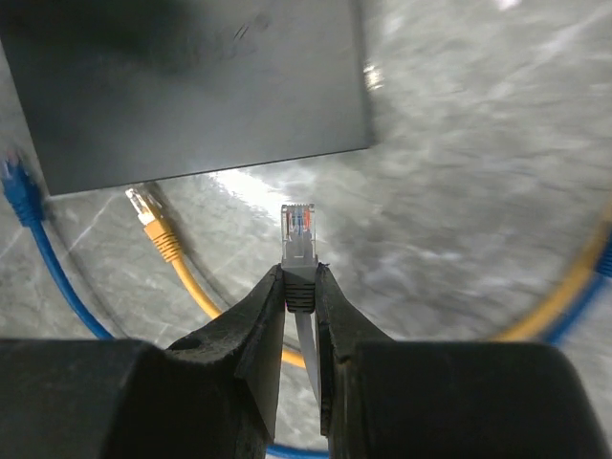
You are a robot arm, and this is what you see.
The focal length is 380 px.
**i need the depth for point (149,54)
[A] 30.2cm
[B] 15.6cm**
[B] 15.6cm

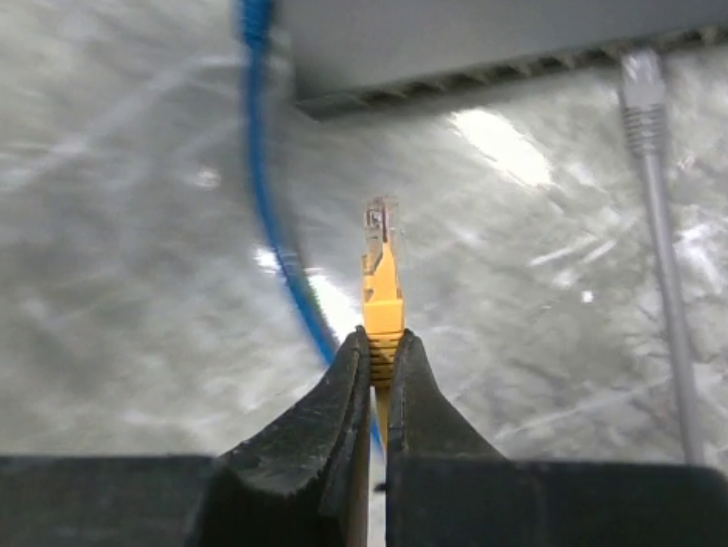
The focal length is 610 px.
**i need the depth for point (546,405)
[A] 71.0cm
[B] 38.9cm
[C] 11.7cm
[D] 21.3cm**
[D] 21.3cm

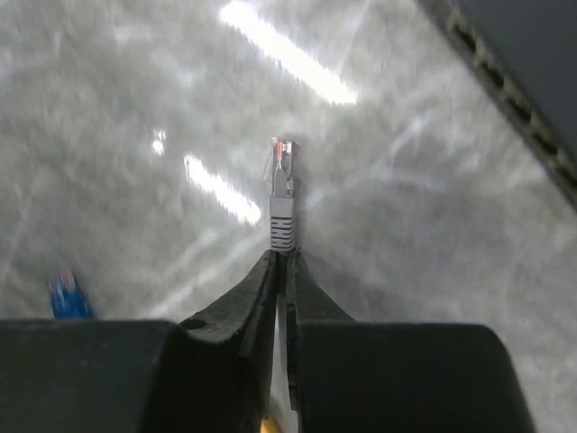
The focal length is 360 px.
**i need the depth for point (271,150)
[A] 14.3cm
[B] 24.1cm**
[A] 14.3cm

